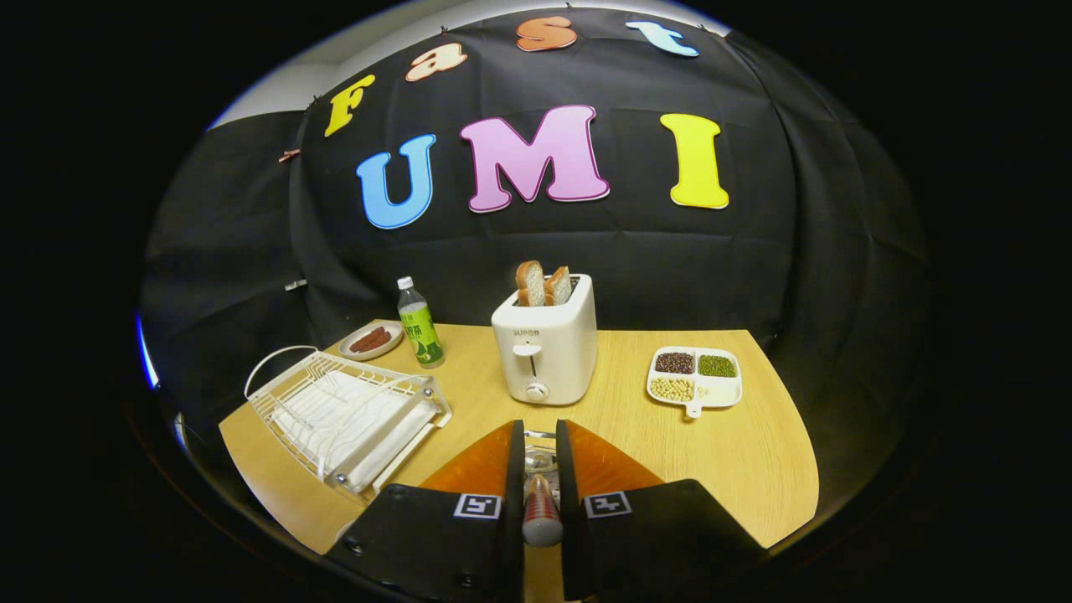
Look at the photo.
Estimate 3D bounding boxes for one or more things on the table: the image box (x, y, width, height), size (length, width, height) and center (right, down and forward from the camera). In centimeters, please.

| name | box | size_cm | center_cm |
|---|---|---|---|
| white divided plate | [647, 346, 96, 72] | [16.9, 8.7, 1.9] | [24.0, 15.7, 34.3] |

